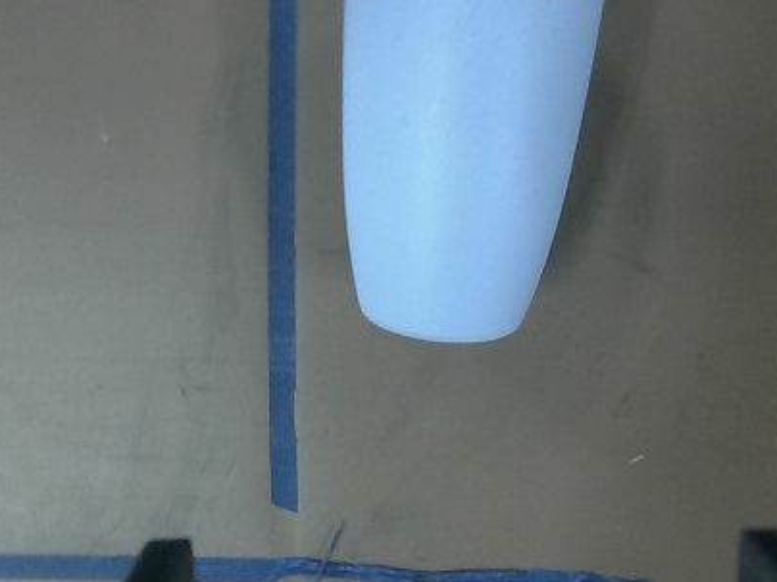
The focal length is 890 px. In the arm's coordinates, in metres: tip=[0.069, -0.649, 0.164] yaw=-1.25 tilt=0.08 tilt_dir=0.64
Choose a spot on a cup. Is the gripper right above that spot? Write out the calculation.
Cup: at (464, 66)
Going straight down, the gripper lands at: (441, 374)
Gap right in the image ≈ 0.007 m
Gap up in the image ≈ 0.100 m
Image right, in the arm's axes = (cos(yaw), sin(yaw)) = (cos(-1.25), sin(-1.25)) = (0.315, -0.949)
Image up, in the arm's axes = (-sin(yaw), cos(yaw)) = (0.949, 0.315)
Move = gap right · image right + gap up · image up = 0.007 · (0.315, -0.949) + 0.100 · (0.949, 0.315) = (0.097, 0.025) m
Target = tip + move = (0.069, -0.649) + (0.097, 0.025) = (0.166, -0.624) m
Length of the move = √(0.097² + 0.025²) = 0.100 m
Lined up (within 0.02 m)? 0.100 ≥ 0.02, so no
